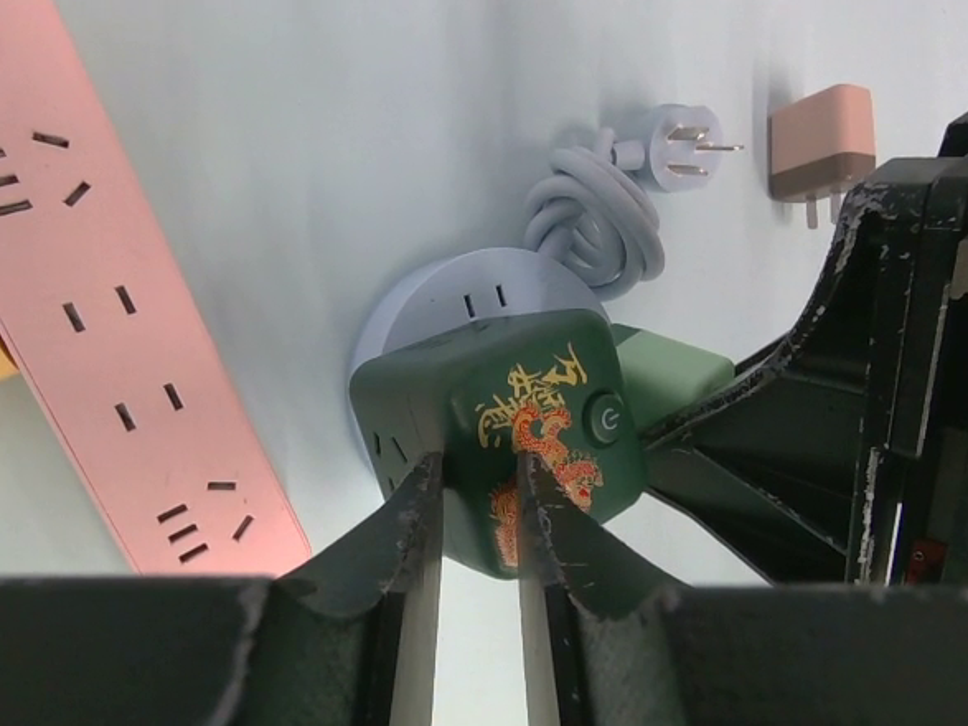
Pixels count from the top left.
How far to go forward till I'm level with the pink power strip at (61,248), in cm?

4.9

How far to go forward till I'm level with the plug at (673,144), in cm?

17.0

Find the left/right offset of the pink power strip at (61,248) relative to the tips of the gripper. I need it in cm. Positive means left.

+10.5

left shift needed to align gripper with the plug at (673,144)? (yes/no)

no

